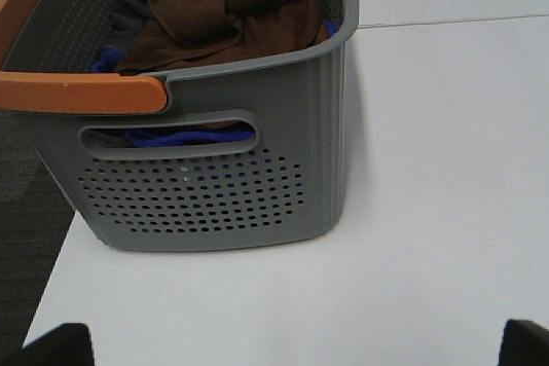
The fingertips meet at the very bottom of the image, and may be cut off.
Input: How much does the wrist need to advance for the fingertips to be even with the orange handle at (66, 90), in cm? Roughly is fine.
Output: 21 cm
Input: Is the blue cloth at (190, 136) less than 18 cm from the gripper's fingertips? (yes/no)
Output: no
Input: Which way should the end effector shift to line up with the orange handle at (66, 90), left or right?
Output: left
